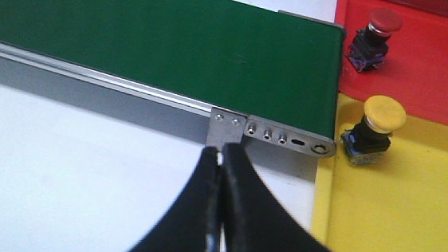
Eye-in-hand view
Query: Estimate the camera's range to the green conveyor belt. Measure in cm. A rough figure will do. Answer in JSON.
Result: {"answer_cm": 39}
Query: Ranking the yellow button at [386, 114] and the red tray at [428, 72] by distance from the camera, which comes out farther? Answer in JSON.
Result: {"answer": "red tray"}
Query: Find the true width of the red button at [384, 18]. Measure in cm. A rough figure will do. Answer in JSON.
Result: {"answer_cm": 4}
